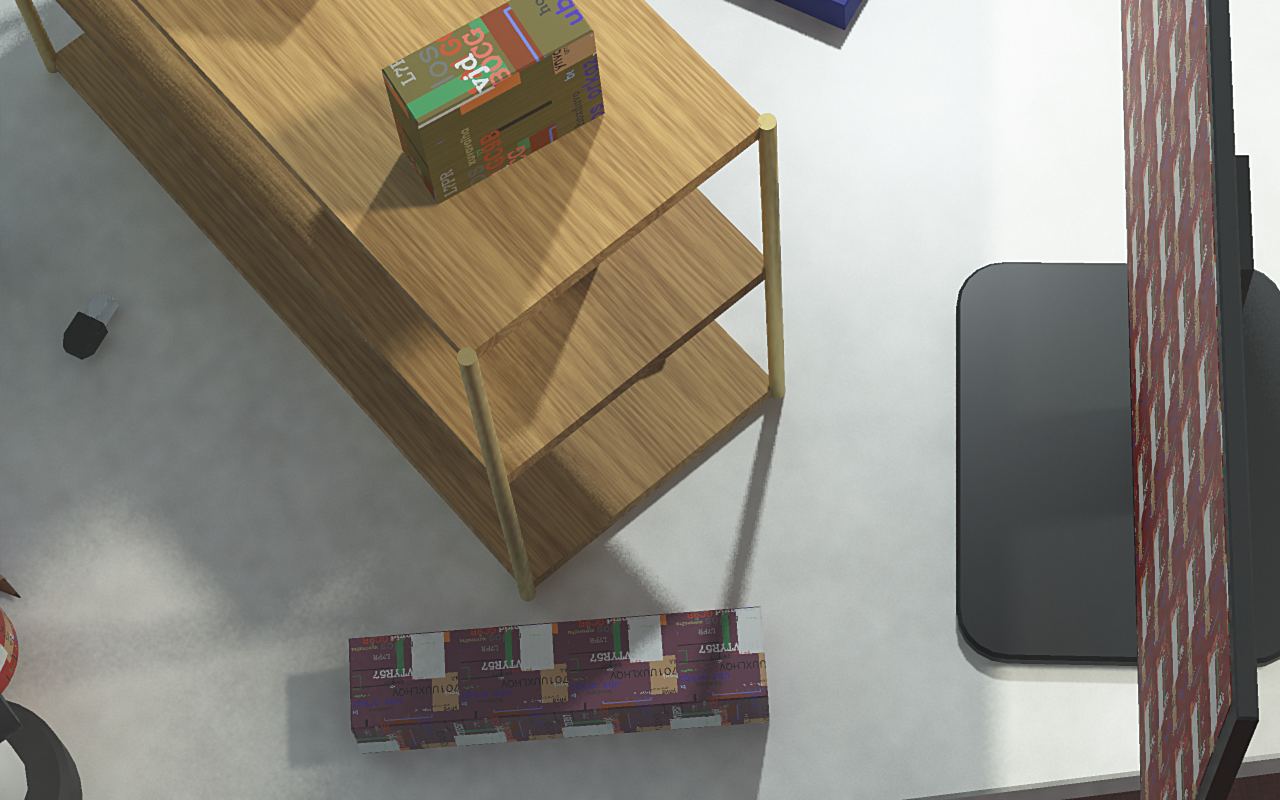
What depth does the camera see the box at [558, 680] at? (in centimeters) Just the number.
150
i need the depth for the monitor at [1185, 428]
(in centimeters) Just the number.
124
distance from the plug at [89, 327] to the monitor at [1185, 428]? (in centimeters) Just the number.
64
